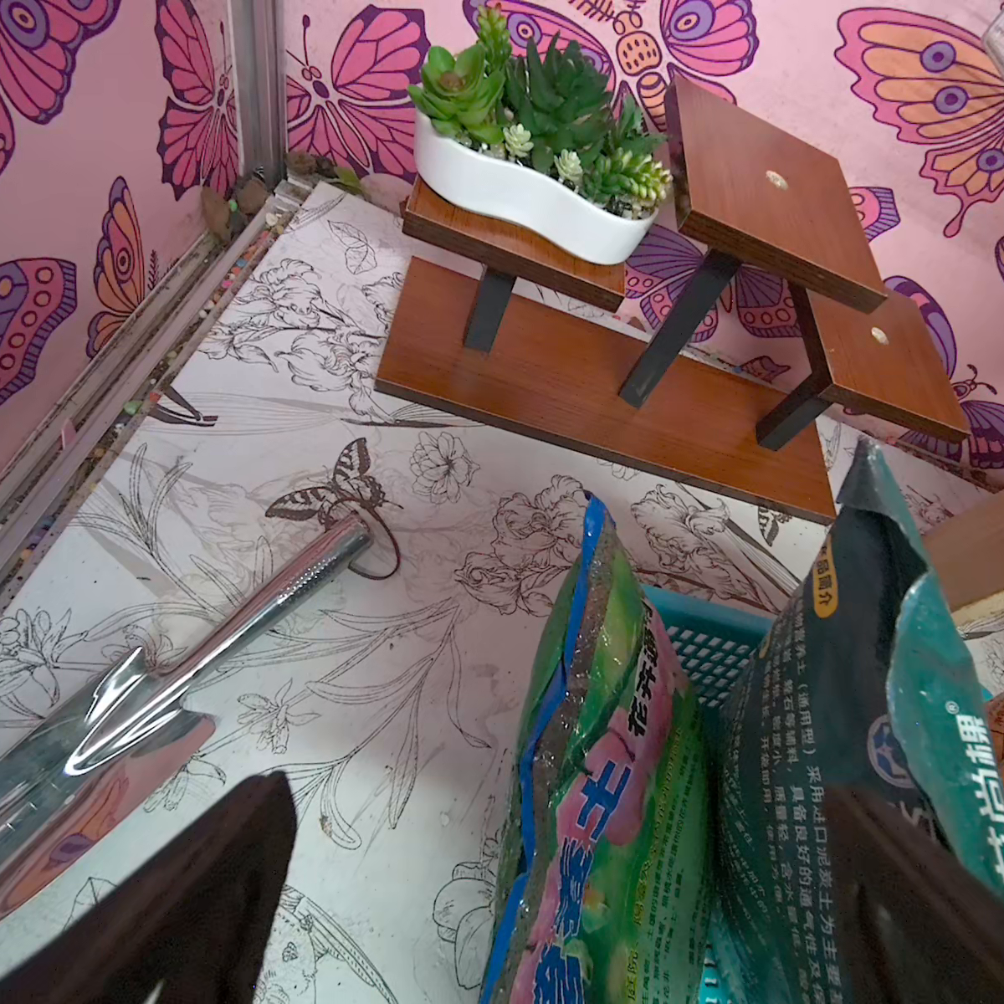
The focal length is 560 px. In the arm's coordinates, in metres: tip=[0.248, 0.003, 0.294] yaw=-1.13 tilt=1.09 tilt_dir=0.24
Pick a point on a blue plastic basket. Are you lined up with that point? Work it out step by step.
Blue plastic basket: pixel (715, 636)
Spot straight below the gripper: (384, 865)
Offset right in the picture ≈ 0.167 m
Offset up in the picture ≈ 0.109 m
Picture right, in the arm's axes = (cos(yaw), sin(yaw)) = (cos(-1.13), sin(-1.13)) = (0.427, -0.904)
Picture up, in the arm's axes = (-sin(yaw), cos(yaw)) = (0.904, 0.427)
Move = offset right × picture right + offset up × picture up = 0.167 × (0.427, -0.904) + 0.109 × (0.904, 0.427) = (0.170, -0.104) m
New position = tip + move = (0.248, 0.003) + (0.170, -0.104) = (0.418, -0.101) m
Distance to move = √(0.170² + (-0.104)²) = 0.199 m
Lined up (within 0.02 m)? 0.199 ≥ 0.02, so no
